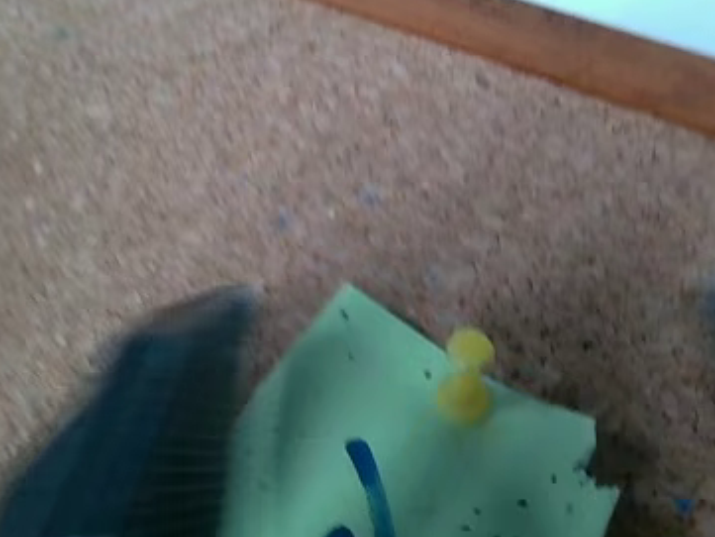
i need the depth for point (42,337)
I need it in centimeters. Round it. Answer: Approx. 12 cm
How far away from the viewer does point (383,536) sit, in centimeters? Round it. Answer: Approx. 10 cm
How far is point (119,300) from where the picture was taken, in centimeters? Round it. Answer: Approx. 13 cm
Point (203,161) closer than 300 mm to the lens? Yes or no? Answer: Yes
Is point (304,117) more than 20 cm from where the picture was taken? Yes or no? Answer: No
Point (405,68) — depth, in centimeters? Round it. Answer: Approx. 15 cm
